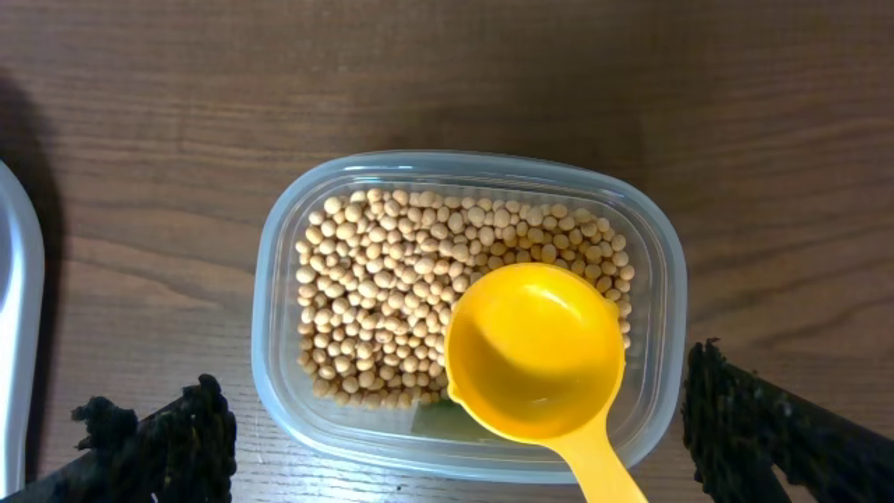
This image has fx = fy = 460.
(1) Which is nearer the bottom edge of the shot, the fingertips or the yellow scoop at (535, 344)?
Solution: The fingertips.
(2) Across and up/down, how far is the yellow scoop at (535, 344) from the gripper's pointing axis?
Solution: Right by 1.4 inches / down by 1.4 inches.
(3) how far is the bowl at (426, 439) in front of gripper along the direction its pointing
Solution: Approx. 2.3 inches.
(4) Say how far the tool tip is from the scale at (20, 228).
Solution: Approx. 10.2 inches.
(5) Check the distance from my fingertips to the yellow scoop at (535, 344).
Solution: Approx. 3.5 inches.
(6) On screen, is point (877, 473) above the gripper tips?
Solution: No.
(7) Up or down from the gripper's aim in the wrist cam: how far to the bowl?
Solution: Down by 2.7 inches.
